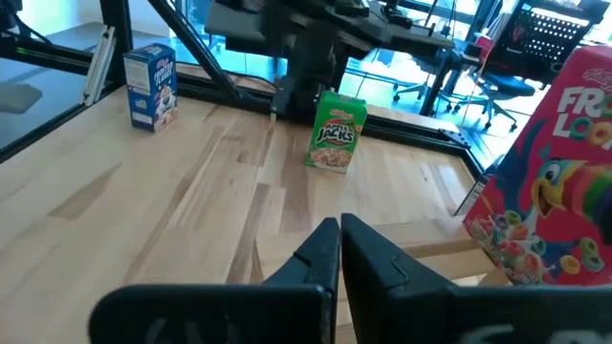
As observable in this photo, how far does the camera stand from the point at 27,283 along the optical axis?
0.283 metres

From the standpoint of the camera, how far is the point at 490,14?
2721 mm

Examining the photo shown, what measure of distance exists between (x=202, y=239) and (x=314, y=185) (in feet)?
0.632

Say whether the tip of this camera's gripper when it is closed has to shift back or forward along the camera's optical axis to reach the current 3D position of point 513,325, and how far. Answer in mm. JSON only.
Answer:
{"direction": "back", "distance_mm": 74}

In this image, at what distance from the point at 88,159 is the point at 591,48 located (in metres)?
0.529

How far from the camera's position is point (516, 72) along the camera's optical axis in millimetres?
2000

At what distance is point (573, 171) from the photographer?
14.7 cm

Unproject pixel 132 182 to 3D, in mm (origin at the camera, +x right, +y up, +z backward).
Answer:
(-241, -13, -413)

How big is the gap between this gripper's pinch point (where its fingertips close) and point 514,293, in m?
0.075

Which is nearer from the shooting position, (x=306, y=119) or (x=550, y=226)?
(x=550, y=226)

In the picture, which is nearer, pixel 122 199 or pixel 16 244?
pixel 16 244

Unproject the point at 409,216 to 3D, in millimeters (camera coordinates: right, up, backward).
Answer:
(151, -68, -481)

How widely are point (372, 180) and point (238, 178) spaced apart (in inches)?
8.92

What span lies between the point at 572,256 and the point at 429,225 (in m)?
0.078

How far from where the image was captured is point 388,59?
3468 mm

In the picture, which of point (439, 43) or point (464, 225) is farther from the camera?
point (439, 43)

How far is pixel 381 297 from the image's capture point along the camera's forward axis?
6.1 cm

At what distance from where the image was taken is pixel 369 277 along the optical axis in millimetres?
68

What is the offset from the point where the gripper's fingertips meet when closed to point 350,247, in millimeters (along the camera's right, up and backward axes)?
(0, -2, 25)

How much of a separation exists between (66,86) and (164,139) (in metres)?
0.247

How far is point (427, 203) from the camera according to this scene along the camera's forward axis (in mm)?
521

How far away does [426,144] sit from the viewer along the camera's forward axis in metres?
0.675

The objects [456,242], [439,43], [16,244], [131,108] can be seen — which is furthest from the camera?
[439,43]

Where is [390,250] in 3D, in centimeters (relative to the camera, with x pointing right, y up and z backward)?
(1.9, -1.9, -7.5)

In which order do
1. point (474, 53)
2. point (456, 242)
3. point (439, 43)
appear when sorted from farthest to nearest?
point (474, 53) → point (439, 43) → point (456, 242)

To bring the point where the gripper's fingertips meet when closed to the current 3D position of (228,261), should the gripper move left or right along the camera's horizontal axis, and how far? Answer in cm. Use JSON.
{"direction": "left", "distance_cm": 10.5}

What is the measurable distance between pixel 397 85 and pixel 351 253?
352.5 centimetres
